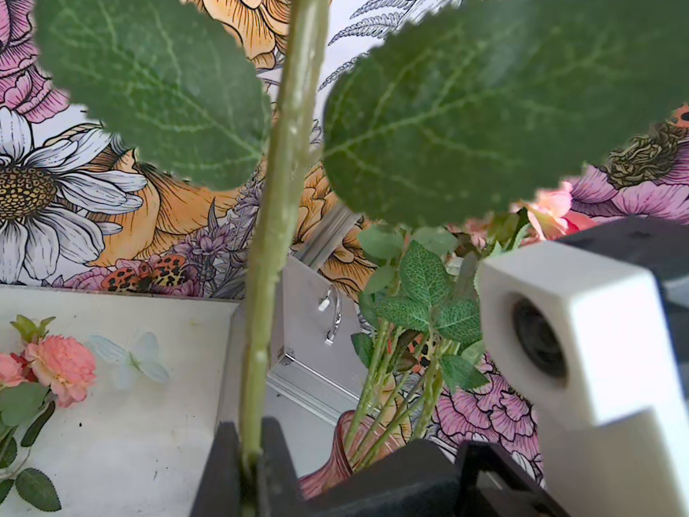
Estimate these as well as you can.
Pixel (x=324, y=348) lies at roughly 636 millimetres from the camera.
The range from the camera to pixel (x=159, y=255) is 690 millimetres.
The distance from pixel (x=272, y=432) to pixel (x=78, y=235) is 591 millimetres.
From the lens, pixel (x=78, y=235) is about 564 millimetres away.
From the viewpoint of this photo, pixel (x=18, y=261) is 531 millimetres away.
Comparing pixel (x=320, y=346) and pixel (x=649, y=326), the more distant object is pixel (x=320, y=346).
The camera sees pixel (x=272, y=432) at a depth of 94 millimetres.
